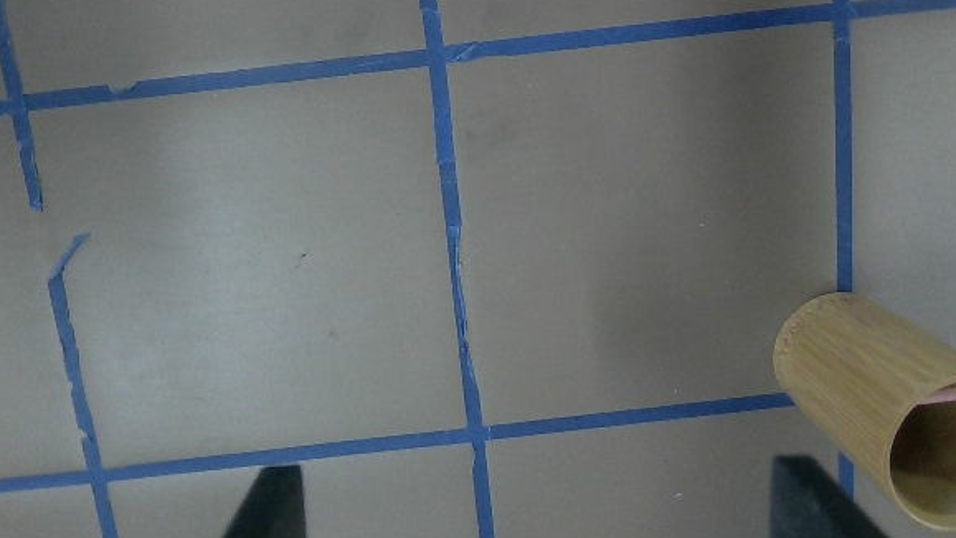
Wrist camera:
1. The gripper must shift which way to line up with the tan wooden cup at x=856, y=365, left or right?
right
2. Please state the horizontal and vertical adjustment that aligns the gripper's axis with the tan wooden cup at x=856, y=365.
right 0.187m, down 0.056m
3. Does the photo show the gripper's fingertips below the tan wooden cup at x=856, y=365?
yes
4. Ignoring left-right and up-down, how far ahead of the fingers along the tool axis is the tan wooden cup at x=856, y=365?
0.239m
